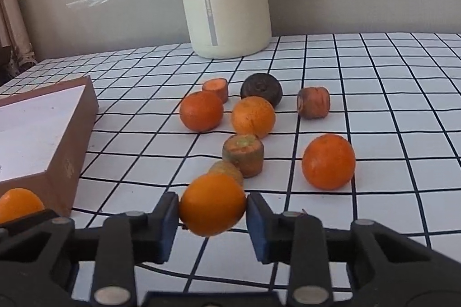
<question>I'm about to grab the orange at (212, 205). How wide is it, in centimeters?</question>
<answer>2.6</answer>
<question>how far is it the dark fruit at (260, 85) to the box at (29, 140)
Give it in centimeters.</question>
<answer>27.8</answer>
